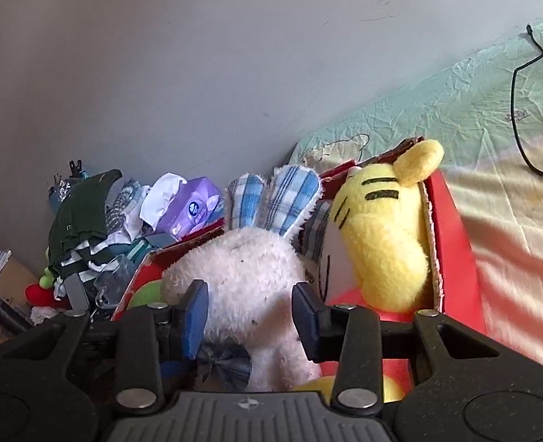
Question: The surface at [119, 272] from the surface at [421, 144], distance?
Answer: 0.582 meters

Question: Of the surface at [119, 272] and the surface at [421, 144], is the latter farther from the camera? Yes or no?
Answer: no

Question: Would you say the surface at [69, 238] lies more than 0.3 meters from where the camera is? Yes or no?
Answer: yes

